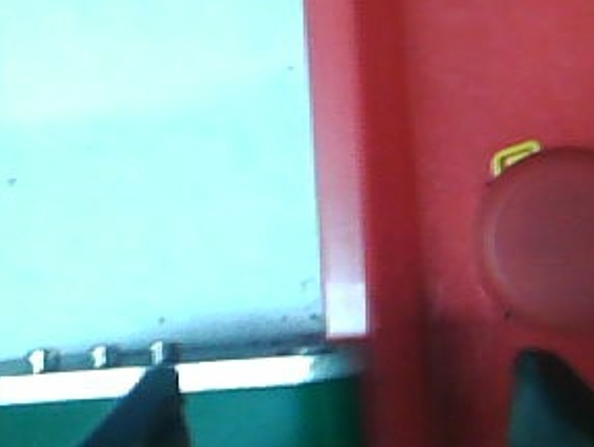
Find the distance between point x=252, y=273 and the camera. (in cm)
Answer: Relative to the camera, point x=252, y=273 sits at a depth of 28.9 centimeters.
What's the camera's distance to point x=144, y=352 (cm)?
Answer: The depth of point x=144, y=352 is 29.2 centimeters.
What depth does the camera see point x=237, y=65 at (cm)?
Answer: In this image, the depth of point x=237, y=65 is roughly 29.1 centimeters.
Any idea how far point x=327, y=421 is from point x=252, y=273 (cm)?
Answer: Straight-line distance, point x=327, y=421 to point x=252, y=273: 8.1 centimeters.
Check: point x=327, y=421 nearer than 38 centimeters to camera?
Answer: yes
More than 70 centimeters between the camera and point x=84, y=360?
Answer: no
